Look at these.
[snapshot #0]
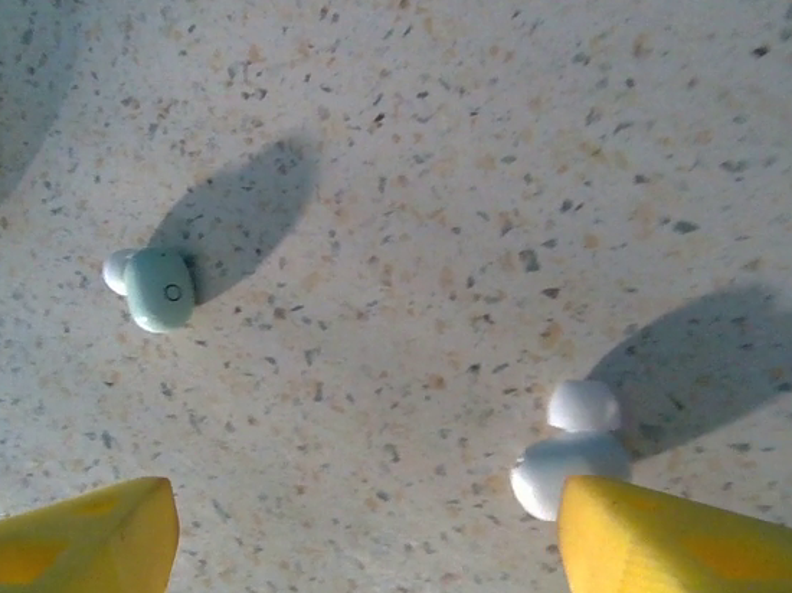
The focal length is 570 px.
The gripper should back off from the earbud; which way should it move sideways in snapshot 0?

right

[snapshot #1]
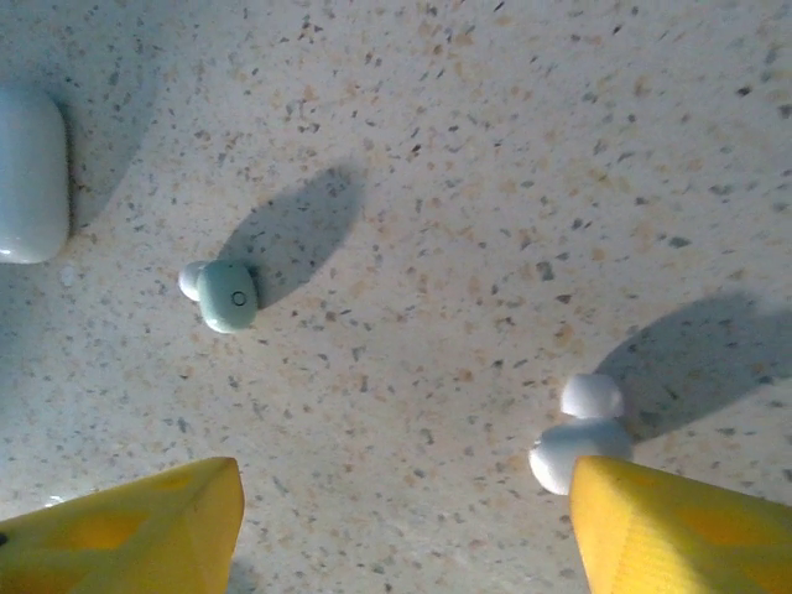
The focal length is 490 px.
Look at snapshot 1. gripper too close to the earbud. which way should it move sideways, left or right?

right

